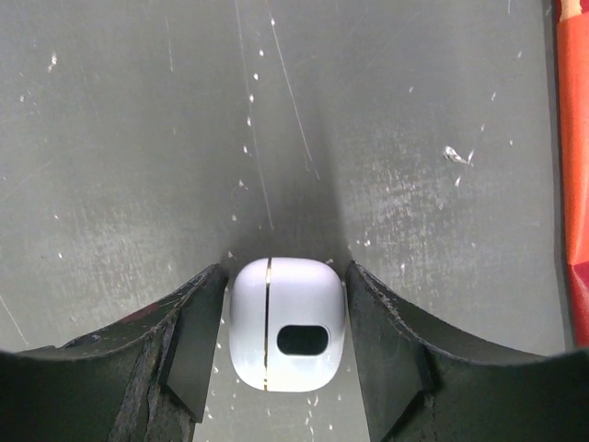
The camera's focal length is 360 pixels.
**Question:** How far is the white charging case at (x=287, y=322) from me, looking through this camera?
**Answer:** 5.3 inches

**Question:** How much distance separates the camera from the point at (x=448, y=188)?
**Answer:** 5.7 inches

**Question:** Depth to the point at (x=116, y=168), please.
**Answer:** 5.7 inches

**Question:** What distance is the point at (x=502, y=33) from the camera at?
**Answer:** 5.3 inches

**Question:** Distance of the point at (x=486, y=19) from the lens?
**Answer:** 5.3 inches

**Question:** I need to know if the point at (x=248, y=380) is closer than 10 inches to the camera.
**Answer:** yes

**Question:** In this picture, how far from the camera is the point at (x=371, y=215)?
**Answer:** 5.8 inches

